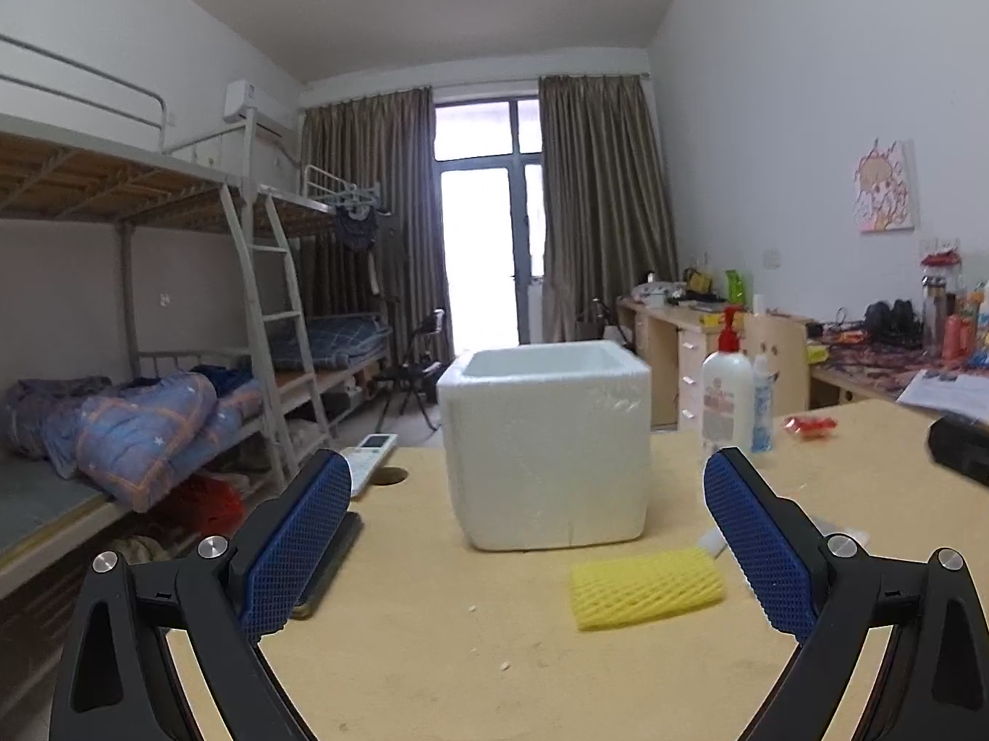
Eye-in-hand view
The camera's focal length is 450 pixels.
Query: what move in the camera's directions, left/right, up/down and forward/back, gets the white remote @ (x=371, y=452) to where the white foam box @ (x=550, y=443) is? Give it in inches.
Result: 8.8 right, 3.0 up, 8.2 back
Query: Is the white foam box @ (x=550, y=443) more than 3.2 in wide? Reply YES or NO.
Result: YES
